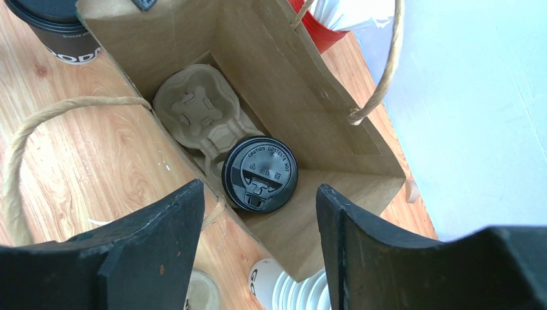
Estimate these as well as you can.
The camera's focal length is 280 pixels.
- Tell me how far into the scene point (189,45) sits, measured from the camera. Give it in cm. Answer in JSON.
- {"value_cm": 30.1}
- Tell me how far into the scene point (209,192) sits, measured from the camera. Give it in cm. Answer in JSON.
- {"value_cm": 42.3}
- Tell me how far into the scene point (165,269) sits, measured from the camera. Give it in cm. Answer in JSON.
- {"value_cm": 9.6}
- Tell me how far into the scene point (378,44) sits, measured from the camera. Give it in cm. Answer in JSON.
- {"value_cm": 60.2}
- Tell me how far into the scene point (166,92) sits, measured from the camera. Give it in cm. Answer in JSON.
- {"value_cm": 37.9}
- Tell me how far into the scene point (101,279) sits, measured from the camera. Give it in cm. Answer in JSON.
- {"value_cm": 6.1}
